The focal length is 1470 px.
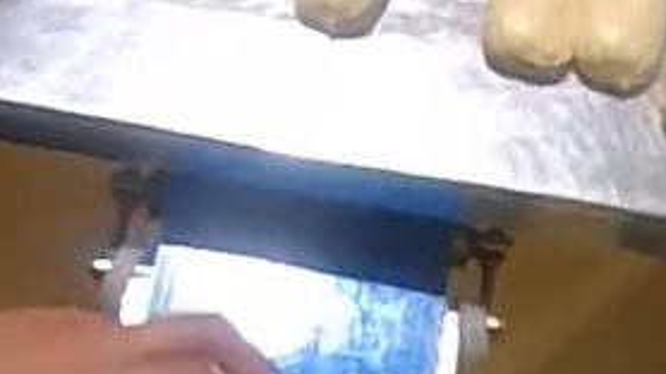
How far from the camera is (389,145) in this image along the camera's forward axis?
0.706m

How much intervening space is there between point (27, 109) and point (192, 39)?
88mm

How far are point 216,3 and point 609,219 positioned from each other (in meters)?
0.221

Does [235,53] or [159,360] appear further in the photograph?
[235,53]

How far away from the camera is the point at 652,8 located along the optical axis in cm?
72.4

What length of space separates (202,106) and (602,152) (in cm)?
19.3

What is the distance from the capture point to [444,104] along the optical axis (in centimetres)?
71.5

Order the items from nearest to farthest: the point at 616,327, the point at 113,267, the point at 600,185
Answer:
the point at 600,185, the point at 113,267, the point at 616,327

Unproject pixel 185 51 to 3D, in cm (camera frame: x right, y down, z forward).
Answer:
(-7.3, -6.7, 72.8)

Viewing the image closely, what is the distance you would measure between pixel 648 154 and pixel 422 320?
0.147 metres

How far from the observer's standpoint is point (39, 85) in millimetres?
713

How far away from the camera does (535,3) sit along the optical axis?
28.21 inches

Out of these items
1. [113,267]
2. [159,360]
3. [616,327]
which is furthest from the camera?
[616,327]

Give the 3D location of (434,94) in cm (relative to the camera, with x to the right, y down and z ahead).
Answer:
(4.9, -4.5, 71.7)

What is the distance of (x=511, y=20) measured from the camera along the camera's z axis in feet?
2.331

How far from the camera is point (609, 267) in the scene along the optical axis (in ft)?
4.860

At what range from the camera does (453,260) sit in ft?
2.642

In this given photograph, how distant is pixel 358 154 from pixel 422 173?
32mm

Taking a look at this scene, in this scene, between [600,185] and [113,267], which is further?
[113,267]

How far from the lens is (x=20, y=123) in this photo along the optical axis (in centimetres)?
72.4

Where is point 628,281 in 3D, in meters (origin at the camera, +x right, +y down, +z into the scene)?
(0.292, 0.093, 1.463)

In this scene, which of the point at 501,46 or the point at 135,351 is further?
the point at 501,46

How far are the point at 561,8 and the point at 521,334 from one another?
2.762ft
